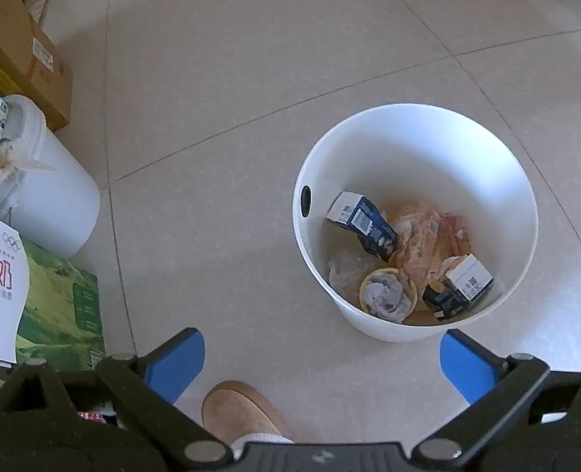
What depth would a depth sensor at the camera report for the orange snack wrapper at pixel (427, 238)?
508 mm.
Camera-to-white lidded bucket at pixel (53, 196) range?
584 mm.
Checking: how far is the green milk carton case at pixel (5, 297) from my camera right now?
413 mm.
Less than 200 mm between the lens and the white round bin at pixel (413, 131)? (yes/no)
No.
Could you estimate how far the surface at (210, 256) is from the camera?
640 mm.
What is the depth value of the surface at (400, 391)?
519 mm.
